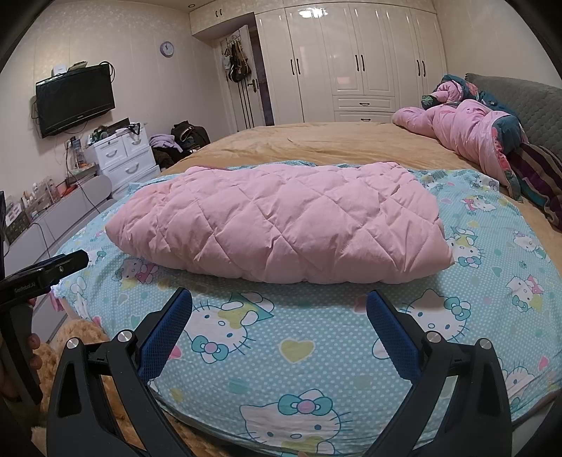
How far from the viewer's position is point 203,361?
8.16 inches

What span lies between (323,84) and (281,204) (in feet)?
8.72

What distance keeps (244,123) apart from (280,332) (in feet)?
11.67

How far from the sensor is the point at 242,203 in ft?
0.99

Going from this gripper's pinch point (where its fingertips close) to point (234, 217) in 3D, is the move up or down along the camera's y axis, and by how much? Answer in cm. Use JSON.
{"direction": "up", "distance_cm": 5.6}

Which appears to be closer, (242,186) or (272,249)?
(272,249)

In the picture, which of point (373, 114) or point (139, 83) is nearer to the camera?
point (139, 83)

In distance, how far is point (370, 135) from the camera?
1.10m

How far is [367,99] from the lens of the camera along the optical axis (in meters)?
2.14

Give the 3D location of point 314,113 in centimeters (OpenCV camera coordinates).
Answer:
(43.9, -150.9, 244.7)

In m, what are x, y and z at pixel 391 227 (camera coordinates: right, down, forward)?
(0.131, -0.005, 0.229)

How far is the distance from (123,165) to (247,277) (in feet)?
5.59

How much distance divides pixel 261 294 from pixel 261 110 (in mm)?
3125

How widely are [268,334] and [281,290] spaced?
6.9cm

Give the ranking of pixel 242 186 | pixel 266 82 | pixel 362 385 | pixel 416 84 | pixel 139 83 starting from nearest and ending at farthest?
pixel 362 385
pixel 242 186
pixel 139 83
pixel 416 84
pixel 266 82

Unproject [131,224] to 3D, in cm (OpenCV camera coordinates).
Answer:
(-26.7, -1.2, 32.2)

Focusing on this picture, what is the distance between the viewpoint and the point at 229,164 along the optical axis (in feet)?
2.76

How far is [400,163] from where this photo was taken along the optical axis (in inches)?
24.90

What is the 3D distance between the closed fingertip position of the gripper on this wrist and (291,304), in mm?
145

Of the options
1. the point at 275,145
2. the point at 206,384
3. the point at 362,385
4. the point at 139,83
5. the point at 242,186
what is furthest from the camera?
the point at 139,83

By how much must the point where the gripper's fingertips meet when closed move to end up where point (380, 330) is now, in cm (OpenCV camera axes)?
(5.0, 1.4, -3.7)

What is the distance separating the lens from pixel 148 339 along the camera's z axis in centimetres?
6.6

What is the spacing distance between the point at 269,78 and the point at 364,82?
1.20m

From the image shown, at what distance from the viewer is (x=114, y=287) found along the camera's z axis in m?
0.32

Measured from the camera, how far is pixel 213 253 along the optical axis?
276mm

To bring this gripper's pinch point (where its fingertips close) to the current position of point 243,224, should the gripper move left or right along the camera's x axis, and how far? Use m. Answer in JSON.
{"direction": "left", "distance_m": 0.047}
